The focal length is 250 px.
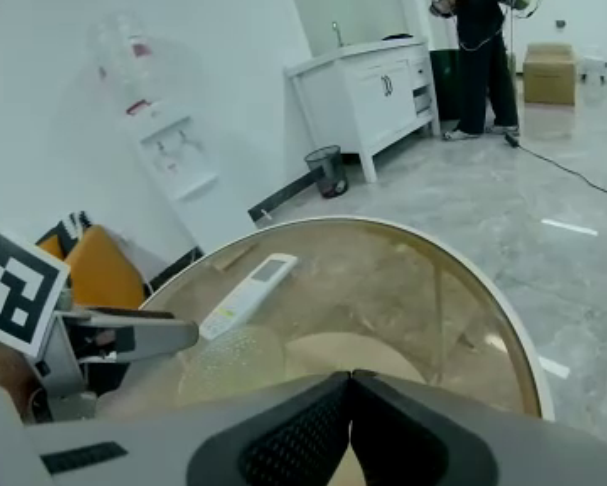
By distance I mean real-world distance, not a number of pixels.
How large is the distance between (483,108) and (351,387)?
214.4cm

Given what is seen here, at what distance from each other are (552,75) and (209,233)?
3500mm

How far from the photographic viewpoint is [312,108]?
5.153ft

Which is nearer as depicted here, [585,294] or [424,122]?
[585,294]

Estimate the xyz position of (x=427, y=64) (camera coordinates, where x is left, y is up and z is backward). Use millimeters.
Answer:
(-897, 1396, -1583)

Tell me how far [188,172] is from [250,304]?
104.6 centimetres

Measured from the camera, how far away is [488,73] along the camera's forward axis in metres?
1.314

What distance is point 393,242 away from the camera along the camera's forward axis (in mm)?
357

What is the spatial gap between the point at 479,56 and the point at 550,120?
3.279 ft

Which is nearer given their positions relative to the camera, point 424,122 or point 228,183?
point 228,183

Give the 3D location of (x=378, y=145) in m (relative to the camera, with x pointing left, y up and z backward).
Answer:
(-0.462, 0.624, -1.517)

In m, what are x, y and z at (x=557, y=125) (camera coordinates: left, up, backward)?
(-2.017, 1.002, -1.347)

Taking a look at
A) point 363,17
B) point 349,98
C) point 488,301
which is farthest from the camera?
point 363,17

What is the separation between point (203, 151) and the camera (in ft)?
3.801

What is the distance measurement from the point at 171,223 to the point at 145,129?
0.585 m

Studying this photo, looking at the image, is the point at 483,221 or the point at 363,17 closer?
the point at 483,221

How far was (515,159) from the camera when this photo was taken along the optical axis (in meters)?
1.185

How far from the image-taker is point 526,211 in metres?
0.832

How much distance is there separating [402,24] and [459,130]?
155.6 cm

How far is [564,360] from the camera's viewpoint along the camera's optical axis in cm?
39.6

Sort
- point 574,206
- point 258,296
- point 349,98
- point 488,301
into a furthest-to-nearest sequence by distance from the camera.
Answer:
point 349,98
point 574,206
point 258,296
point 488,301

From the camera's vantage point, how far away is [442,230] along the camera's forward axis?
96.4 cm

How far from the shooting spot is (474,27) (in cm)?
115.0
